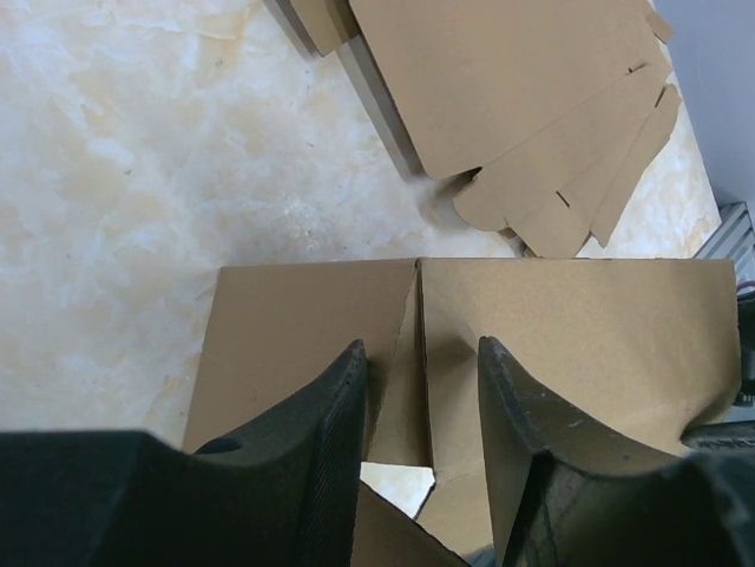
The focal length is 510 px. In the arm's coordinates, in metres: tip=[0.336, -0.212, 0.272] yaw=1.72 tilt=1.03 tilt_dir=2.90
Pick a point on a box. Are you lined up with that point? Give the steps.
Box: pixel (617, 327)
Spot straight below the gripper: (426, 349)
Offset right in the image ≈ 0.084 m
Offset up in the image ≈ 0.005 m
Image right, in the arm's axes = (cos(yaw), sin(yaw)) = (cos(1.72), sin(1.72)) = (-0.149, 0.989)
Image up, in the arm's axes = (-sin(yaw), cos(yaw)) = (-0.989, -0.149)
Move = offset right * image right + offset up * image up = 0.084 * (-0.149, 0.989) + 0.005 * (-0.989, -0.149) = (-0.017, 0.082) m
Target = tip + move = (0.336, -0.212) + (-0.017, 0.082) = (0.319, -0.130) m
Length of the move = sqrt((-0.017)^2 + 0.082^2) = 0.084 m
Lined up (within 0.02 m)? 0.084 >= 0.02, so no
